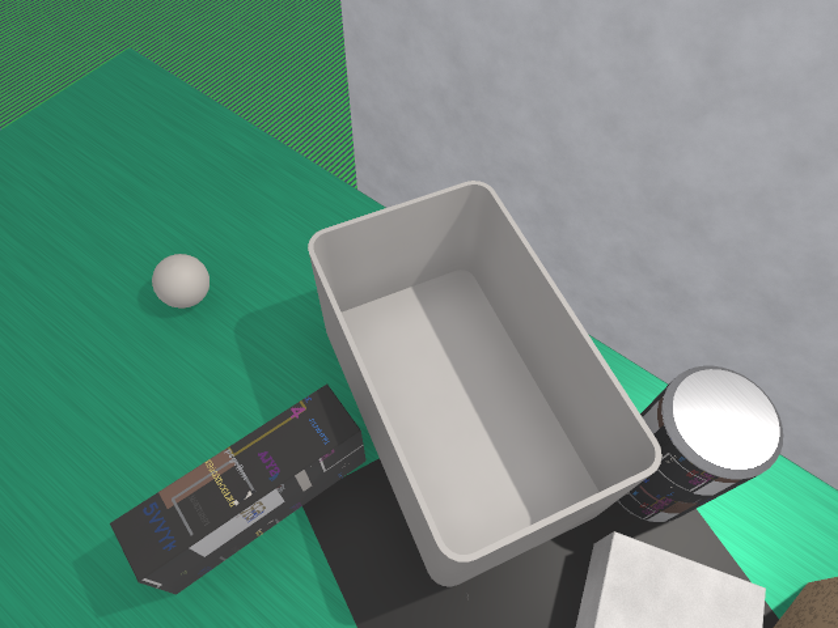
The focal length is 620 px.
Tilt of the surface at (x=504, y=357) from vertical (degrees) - 90°
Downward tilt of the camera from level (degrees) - 60°
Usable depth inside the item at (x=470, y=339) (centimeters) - 10.7 centimeters
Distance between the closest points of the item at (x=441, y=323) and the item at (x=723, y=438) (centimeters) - 0.4 centimeters
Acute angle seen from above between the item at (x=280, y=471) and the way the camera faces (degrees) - 51°
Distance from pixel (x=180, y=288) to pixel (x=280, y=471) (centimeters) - 18.2 centimeters
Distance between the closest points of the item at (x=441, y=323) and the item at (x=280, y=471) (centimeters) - 1.0 centimeters
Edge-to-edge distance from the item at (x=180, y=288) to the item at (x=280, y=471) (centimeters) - 14.1 centimeters
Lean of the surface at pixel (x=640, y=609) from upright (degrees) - 90°
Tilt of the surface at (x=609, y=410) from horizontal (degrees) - 90°
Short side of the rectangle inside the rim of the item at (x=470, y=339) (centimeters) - 12.9 centimeters
